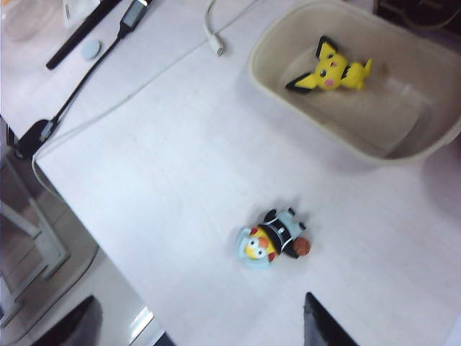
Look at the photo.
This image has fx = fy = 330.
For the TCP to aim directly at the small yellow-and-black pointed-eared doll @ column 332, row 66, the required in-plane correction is 96mm right and 4mm up.
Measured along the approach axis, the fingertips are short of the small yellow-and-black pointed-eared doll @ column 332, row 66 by 256mm.
